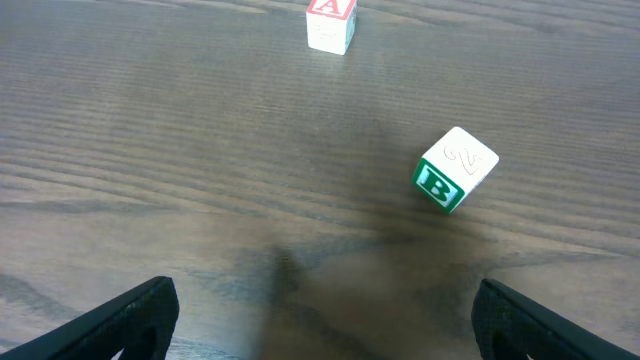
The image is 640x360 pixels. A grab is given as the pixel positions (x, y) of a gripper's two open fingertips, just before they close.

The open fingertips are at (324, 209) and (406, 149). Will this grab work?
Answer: No

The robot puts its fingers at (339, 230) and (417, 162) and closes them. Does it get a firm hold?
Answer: No

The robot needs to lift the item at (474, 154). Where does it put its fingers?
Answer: [[425, 129], [467, 237]]

